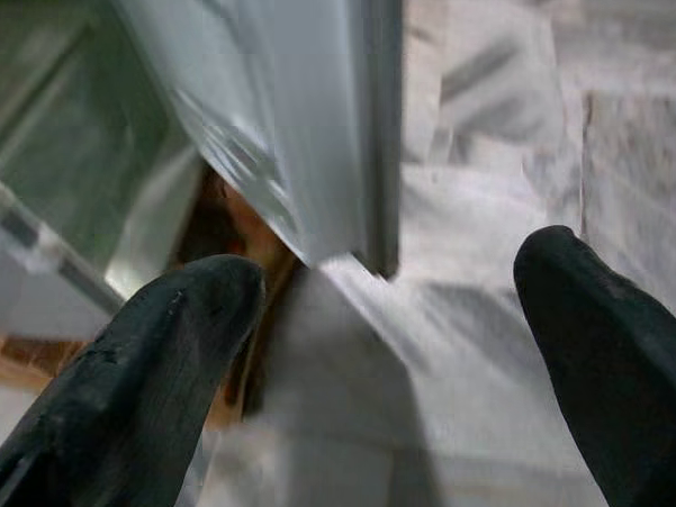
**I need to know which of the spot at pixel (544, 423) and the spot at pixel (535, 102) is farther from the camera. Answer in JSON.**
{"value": "spot at pixel (535, 102)"}

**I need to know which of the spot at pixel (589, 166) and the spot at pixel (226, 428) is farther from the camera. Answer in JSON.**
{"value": "spot at pixel (589, 166)"}

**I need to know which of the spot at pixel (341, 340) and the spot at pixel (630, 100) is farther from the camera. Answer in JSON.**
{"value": "spot at pixel (630, 100)"}

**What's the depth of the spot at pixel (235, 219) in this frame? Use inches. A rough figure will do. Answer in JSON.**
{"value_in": 36}

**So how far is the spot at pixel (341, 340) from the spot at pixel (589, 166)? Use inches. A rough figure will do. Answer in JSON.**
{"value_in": 28}

